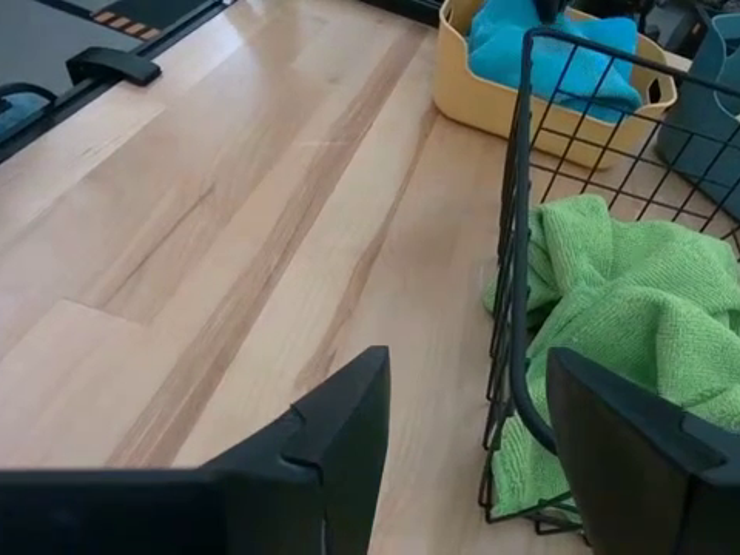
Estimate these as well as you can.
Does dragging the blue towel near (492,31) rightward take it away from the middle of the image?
yes

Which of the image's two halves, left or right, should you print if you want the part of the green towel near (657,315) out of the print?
left

